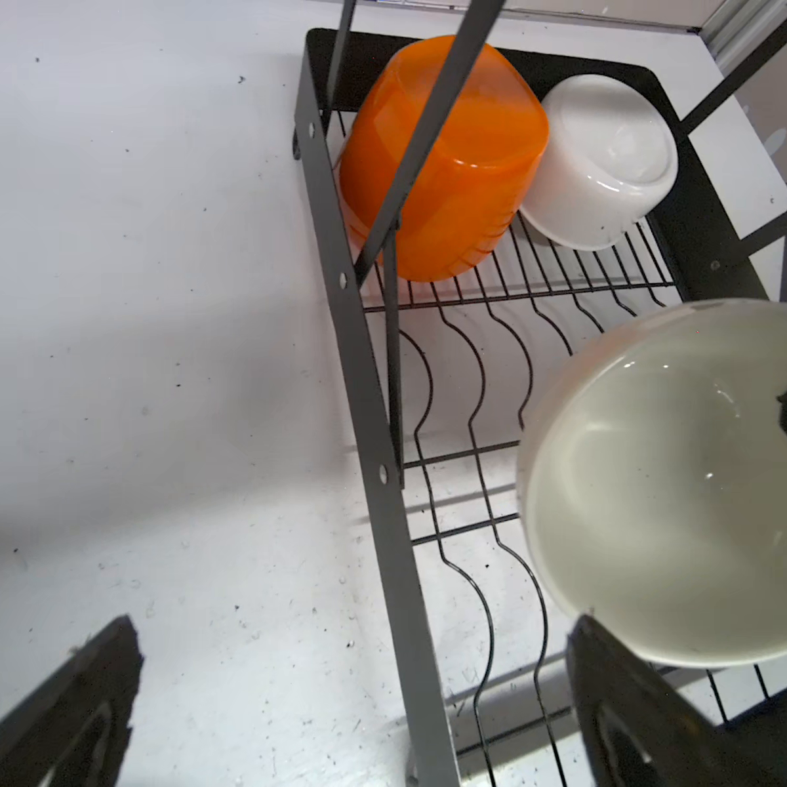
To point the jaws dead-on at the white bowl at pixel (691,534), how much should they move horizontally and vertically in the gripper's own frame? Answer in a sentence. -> To center the white bowl at pixel (691,534) on the tool axis, the gripper moves 13.4 cm right and 3.8 cm down.
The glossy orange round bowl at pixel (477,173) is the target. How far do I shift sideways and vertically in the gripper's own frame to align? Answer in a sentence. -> To center the glossy orange round bowl at pixel (477,173) on the tool axis, the gripper moves 6.7 cm right and 7.6 cm up.
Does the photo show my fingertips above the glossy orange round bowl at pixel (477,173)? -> No.
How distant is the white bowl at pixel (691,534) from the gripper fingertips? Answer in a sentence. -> The white bowl at pixel (691,534) lies roughly 15.4 cm from the fingertips.
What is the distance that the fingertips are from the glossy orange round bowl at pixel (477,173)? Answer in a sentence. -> The Euclidean distance from the gripper fingertips to the glossy orange round bowl at pixel (477,173) is 20.7 cm.
